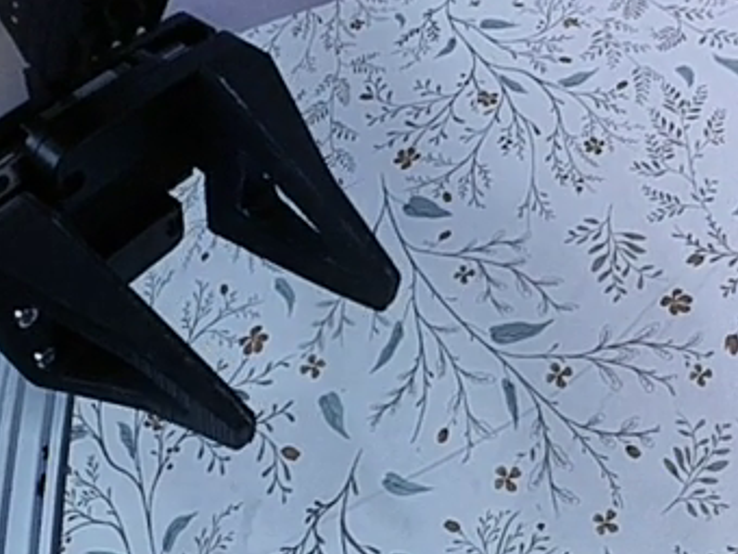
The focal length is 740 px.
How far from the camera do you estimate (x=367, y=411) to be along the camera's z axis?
0.40 m

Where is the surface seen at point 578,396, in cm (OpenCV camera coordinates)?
(10.9, 6.0, 36.9)

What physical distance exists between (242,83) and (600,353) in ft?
0.84

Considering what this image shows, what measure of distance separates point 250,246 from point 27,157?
8.0 cm

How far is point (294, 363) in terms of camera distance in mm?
430

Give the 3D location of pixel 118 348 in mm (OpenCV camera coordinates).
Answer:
(-57, 16, 162)

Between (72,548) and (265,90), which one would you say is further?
(72,548)

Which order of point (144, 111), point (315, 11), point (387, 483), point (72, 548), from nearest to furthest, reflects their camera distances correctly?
point (144, 111) < point (387, 483) < point (72, 548) < point (315, 11)

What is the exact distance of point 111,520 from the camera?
0.40m

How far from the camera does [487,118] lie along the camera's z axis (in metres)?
0.51

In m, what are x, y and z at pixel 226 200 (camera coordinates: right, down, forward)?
(-0.045, -0.024, 0.232)

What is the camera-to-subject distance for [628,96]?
1.586 ft

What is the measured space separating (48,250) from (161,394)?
0.04 m

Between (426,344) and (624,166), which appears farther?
(624,166)

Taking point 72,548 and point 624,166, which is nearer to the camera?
point 72,548

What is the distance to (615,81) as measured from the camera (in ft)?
1.62

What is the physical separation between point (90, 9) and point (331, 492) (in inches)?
11.17

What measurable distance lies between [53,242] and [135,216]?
61 mm

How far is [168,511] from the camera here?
39.4 cm

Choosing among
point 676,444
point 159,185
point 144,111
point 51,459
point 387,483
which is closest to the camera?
point 144,111

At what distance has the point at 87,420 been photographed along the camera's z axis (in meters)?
0.45

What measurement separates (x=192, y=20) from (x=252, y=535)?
0.880 feet

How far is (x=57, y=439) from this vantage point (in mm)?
448
